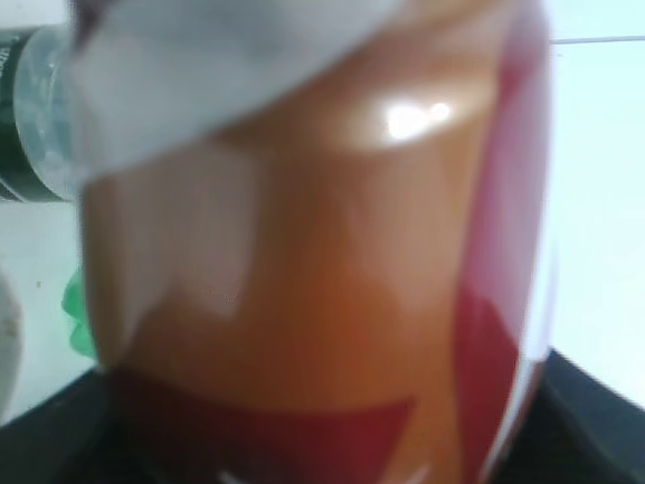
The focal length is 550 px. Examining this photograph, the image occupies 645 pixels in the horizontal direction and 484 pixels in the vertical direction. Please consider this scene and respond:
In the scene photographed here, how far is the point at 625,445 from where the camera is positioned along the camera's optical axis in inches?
2.62

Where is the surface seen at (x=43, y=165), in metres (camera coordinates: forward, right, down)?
(0.167, -0.084, -0.023)

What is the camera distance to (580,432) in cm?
7.0

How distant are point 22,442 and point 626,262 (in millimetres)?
428

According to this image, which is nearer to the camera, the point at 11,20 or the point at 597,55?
the point at 11,20

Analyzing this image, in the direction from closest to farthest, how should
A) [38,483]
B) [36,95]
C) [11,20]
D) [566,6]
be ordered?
[38,483] → [36,95] → [11,20] → [566,6]

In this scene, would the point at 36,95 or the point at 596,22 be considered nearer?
the point at 36,95

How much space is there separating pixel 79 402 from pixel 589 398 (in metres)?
0.073

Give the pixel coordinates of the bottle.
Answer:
[312, 271]

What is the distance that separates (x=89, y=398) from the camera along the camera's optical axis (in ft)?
0.272

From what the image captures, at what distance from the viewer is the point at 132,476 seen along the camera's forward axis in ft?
0.281

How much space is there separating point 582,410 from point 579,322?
0.373 meters

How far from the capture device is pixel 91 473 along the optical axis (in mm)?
72

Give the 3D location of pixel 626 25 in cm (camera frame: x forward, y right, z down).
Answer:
(38.7, 21.8, -15.6)

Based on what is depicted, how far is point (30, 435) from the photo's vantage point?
0.242 ft

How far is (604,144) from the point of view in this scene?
1.294 ft

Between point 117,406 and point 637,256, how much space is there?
0.420 meters

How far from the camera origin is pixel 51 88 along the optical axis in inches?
6.28
